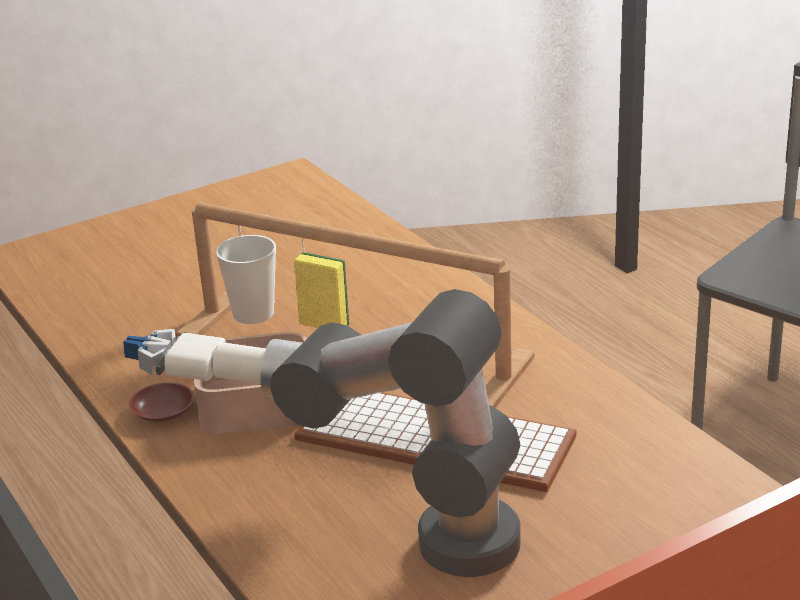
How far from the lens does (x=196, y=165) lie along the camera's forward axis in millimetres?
4342

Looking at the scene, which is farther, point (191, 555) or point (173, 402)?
point (191, 555)

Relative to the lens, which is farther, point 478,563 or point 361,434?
point 361,434

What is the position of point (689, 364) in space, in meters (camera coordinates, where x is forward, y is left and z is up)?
(3.737, -0.759, -0.169)

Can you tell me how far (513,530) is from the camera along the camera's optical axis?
1.70 m

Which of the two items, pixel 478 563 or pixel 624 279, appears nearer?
pixel 478 563

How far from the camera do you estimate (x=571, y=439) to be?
6.202 feet

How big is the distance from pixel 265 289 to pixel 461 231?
7.878 ft

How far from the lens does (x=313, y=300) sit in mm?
2096

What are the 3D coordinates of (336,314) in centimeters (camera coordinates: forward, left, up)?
(208.9, 9.3, -2.1)

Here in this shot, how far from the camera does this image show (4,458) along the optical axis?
352.0cm

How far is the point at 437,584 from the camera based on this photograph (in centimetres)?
167.2

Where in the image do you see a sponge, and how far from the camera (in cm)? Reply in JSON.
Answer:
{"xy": [321, 290], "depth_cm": 208.0}

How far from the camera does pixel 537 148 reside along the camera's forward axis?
14.415 feet

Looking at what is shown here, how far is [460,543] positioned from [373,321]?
23.41 inches

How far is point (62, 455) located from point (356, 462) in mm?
1813

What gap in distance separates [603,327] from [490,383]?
76.85 inches

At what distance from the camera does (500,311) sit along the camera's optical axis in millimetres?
1967
